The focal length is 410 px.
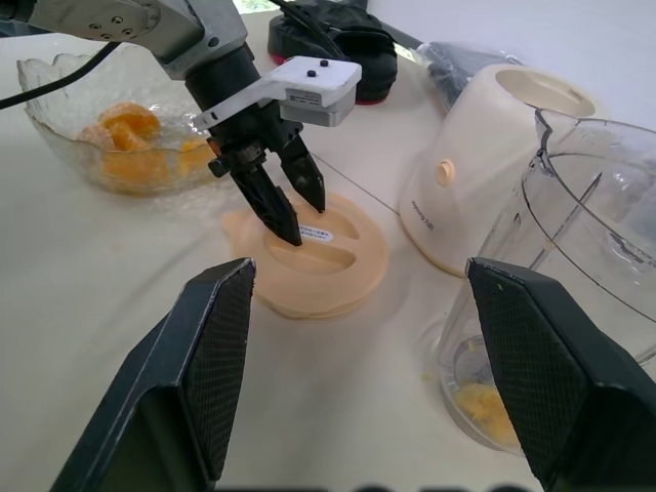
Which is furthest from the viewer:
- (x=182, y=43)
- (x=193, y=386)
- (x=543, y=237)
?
(x=182, y=43)

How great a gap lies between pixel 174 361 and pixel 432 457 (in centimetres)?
23.6

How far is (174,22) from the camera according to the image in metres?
0.212

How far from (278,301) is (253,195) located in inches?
3.07

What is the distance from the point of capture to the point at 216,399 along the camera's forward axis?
71 millimetres

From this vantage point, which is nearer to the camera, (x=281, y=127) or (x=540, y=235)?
(x=540, y=235)

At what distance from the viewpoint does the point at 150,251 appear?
0.316m

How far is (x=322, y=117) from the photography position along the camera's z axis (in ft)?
0.764

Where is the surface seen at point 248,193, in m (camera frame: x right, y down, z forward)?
(-0.054, -0.037, 0.291)

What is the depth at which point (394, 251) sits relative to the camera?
374 mm

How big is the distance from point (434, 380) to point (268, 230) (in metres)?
0.166

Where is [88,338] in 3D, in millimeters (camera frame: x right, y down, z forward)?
(-151, 60, 258)

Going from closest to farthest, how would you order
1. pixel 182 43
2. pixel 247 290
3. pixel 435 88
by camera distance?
pixel 247 290 → pixel 182 43 → pixel 435 88

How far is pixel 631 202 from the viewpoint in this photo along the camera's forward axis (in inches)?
8.85

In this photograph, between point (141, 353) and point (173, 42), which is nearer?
point (141, 353)

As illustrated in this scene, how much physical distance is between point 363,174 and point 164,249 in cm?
23.2

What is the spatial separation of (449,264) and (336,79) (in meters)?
0.202

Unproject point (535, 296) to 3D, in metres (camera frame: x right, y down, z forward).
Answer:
(0.038, 0.009, 0.073)

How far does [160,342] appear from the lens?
0.210 ft

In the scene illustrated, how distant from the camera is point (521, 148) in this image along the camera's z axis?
28.8 centimetres

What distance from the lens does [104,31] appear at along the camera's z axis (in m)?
0.203

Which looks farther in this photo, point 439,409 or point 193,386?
point 439,409

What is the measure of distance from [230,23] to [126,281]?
188mm
